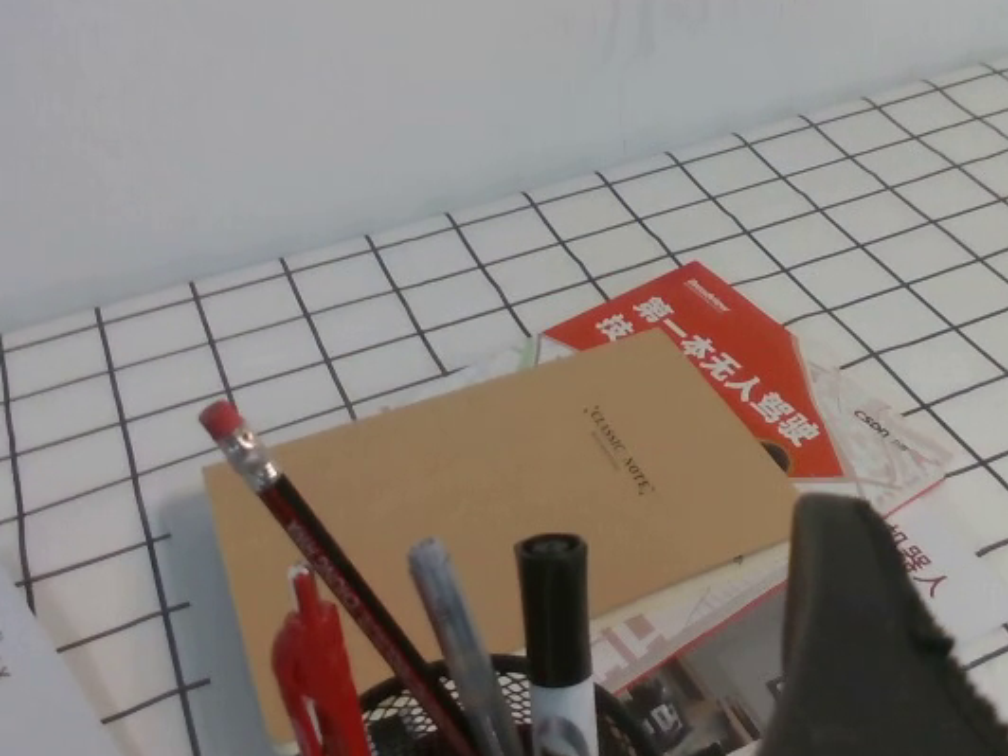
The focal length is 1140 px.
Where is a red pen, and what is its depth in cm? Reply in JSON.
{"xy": [309, 648], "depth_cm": 24.0}
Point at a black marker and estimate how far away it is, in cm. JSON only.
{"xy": [561, 711], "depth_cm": 24.9}
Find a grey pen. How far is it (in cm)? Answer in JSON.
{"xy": [495, 730], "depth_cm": 25.9}
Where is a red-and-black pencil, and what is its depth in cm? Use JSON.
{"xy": [220, 417], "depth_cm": 23.1}
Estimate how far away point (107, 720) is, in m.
0.396
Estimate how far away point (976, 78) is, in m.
0.739
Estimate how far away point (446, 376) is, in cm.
53.1
